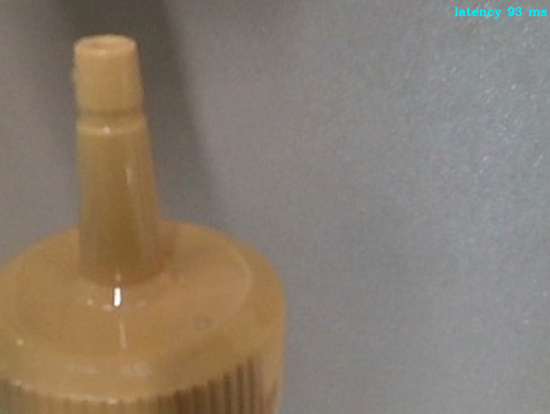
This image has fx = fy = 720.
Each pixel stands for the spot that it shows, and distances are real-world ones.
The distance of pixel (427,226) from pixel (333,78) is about 84 millimetres.
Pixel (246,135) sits 328 millimetres from the camera.
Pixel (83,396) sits 96 millimetres from the camera.
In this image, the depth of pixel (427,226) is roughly 341 millimetres.
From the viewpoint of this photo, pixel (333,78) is 311 millimetres away.
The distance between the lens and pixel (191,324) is 105 millimetres.
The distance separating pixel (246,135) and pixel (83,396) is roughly 239 millimetres.
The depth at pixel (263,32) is 304 millimetres.
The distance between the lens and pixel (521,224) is 336 millimetres.
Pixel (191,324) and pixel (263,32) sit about 219 millimetres from each other.
